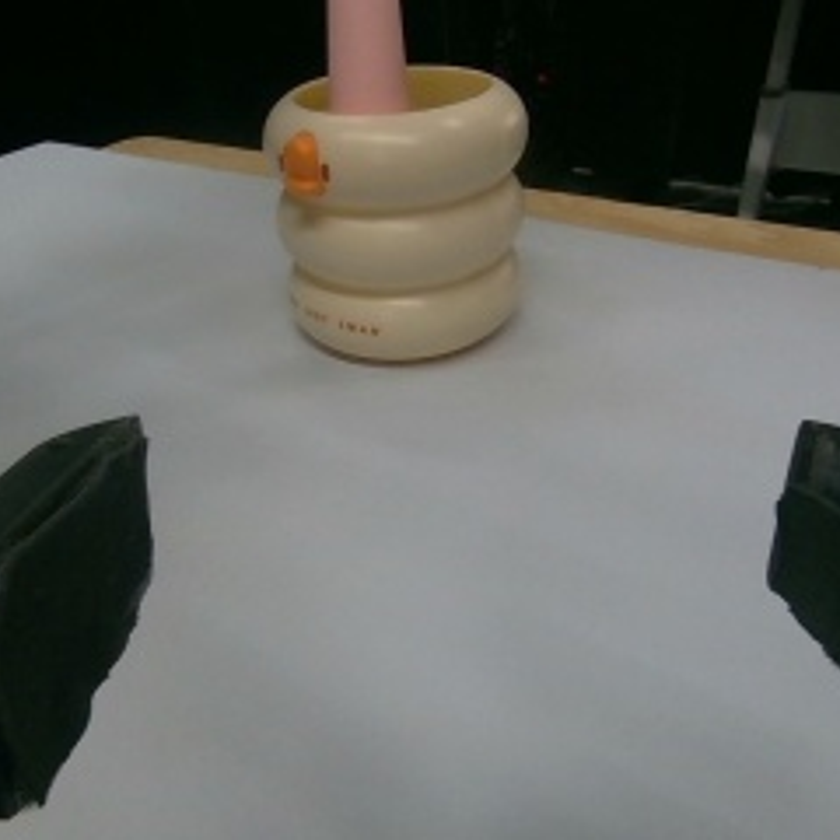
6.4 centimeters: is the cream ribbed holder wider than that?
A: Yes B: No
A
